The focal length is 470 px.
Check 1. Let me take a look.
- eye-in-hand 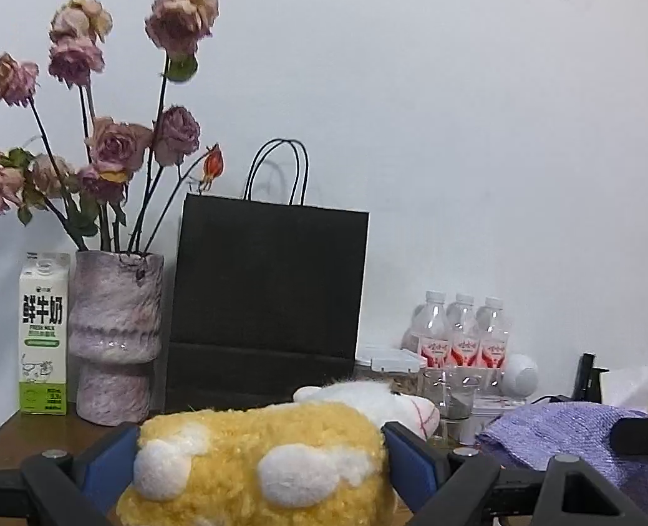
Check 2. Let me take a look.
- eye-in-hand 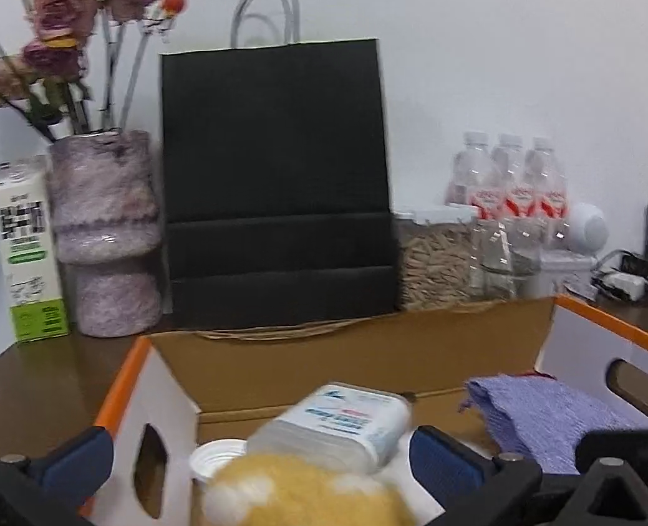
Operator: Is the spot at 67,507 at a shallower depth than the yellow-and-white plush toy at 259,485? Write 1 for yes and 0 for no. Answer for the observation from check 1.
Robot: 1
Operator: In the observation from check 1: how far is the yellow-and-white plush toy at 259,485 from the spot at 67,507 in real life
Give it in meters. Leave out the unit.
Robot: 0.061
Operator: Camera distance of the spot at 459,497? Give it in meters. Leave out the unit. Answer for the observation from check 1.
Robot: 0.081
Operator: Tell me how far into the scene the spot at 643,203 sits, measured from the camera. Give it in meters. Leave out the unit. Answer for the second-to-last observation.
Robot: 0.915
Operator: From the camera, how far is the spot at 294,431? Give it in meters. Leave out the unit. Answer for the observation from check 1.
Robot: 0.128
